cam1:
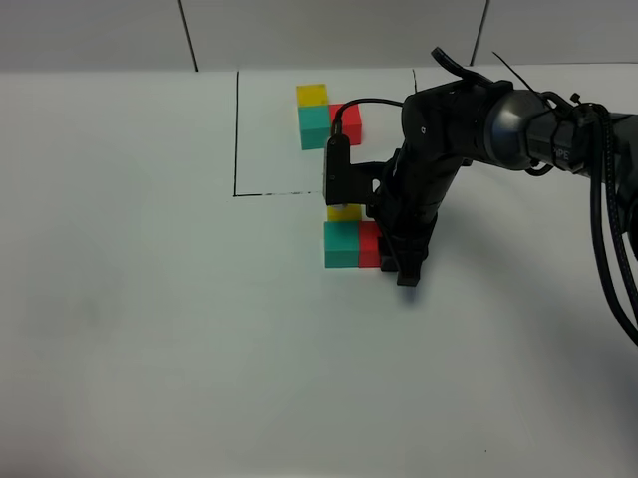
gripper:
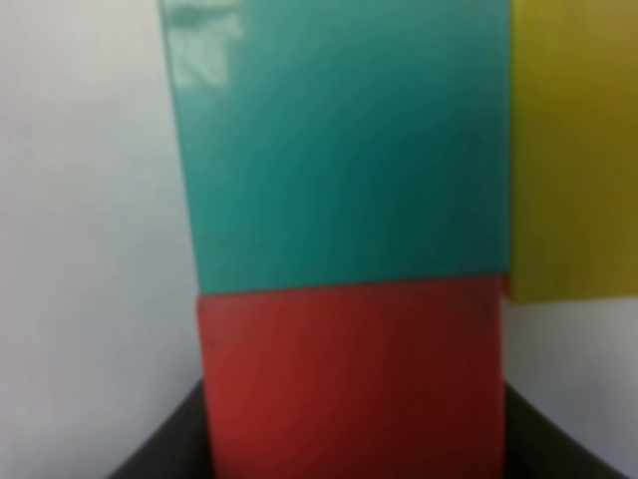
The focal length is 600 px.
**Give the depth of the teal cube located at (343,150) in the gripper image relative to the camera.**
3.2 inches

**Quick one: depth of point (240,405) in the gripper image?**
3.4 inches

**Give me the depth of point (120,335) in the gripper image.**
4.0 inches

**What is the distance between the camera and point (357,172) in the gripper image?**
3.2 inches

